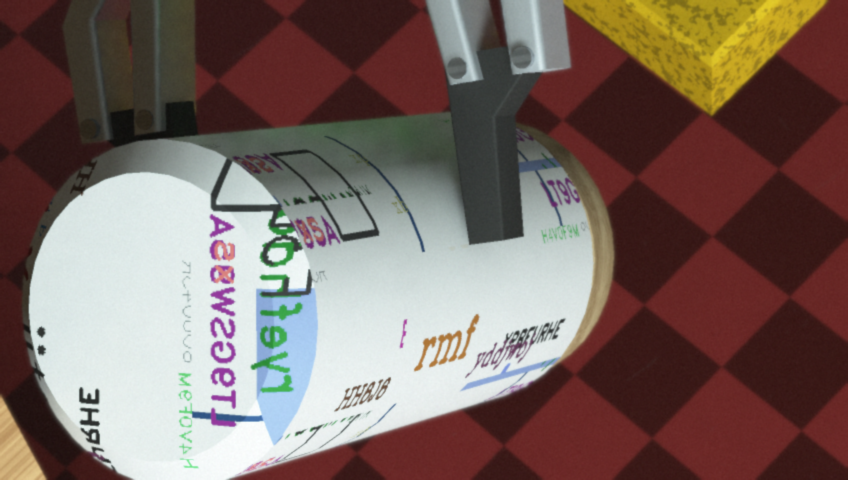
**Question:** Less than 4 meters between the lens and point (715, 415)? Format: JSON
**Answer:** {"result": true}

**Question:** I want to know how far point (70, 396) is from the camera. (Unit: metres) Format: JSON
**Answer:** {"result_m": 0.551}

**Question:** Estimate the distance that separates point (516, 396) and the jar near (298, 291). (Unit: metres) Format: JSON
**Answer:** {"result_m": 1.050}

